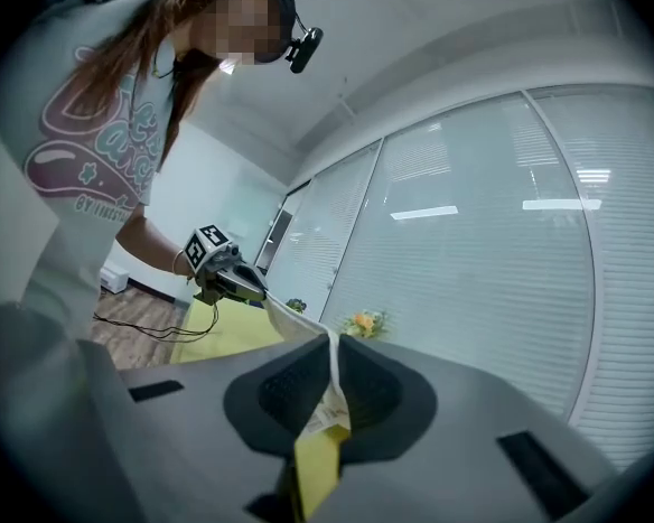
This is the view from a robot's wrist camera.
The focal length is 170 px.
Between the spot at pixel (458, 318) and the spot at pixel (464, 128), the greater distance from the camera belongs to the spot at pixel (464, 128).
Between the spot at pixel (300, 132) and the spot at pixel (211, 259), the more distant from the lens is the spot at pixel (300, 132).
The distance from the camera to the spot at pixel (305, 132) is 8 feet.
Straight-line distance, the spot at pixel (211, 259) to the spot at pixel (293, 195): 8 feet.
